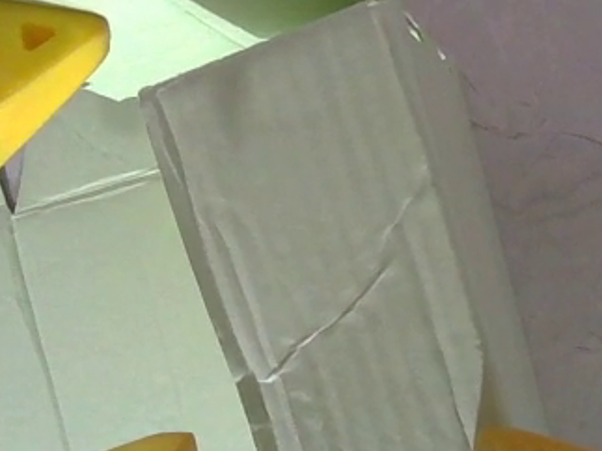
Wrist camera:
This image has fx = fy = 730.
Camera-to-spot at (325, 224) range, in mm? Just the number.
102
Who is nearer to the camera, the paper box at (334, 287) or the spot at (133, 183)?
paper box at (334, 287)
Check whether the spot at (345, 321) lies at a greater depth than the spot at (481, 116). Return a boolean.
false
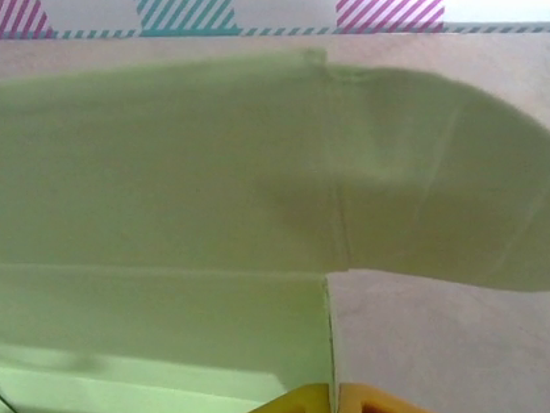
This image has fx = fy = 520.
Camera-to-spot at (479, 316) range, in mm? Just the number.
220
Who is nearer to the camera, the spot at (529, 100) or the spot at (280, 411)?
spot at (280, 411)
Check whether the spot at (455, 284) lies at a greater depth than the spot at (504, 36). Return a boolean.
false
